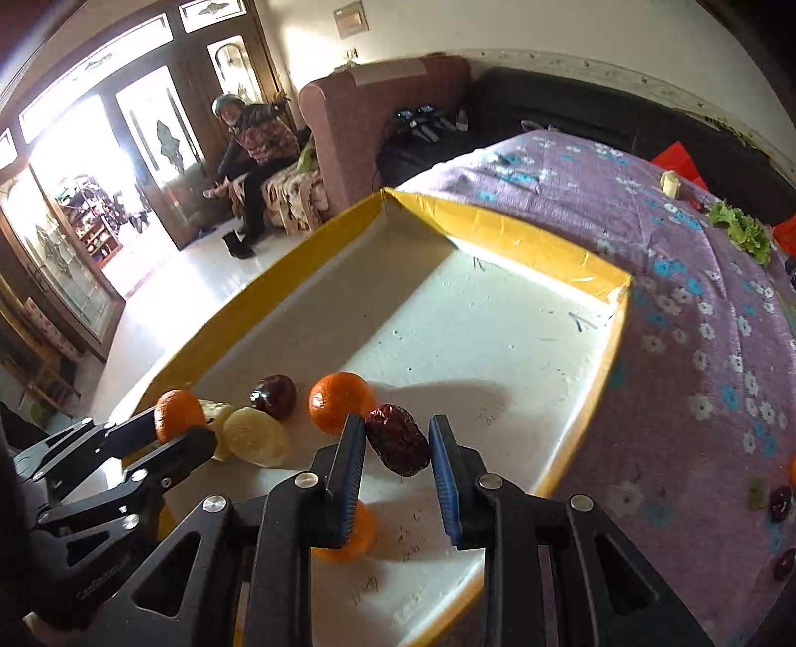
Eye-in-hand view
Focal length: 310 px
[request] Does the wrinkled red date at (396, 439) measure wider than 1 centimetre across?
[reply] yes
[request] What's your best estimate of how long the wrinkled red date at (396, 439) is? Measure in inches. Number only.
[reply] 1.3
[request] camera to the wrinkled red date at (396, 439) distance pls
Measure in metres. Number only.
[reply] 0.114
